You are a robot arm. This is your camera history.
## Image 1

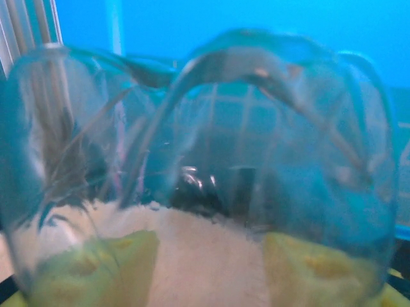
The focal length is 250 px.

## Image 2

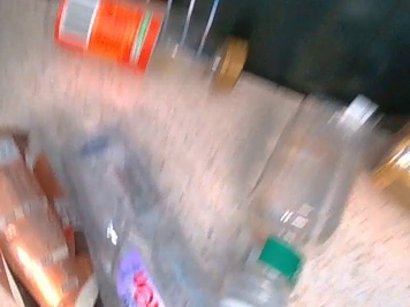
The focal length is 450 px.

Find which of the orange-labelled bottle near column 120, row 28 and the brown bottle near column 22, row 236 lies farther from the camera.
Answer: orange-labelled bottle
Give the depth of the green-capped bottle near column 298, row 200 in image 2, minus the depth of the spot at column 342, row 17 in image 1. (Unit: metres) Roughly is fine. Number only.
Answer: 0.10
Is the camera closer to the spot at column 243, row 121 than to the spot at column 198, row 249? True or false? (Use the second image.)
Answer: false
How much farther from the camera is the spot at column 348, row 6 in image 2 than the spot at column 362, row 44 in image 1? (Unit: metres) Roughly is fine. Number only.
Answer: 0.12
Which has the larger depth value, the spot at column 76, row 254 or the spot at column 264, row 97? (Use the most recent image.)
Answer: spot at column 264, row 97
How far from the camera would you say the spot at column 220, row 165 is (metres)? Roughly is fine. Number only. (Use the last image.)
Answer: 0.35
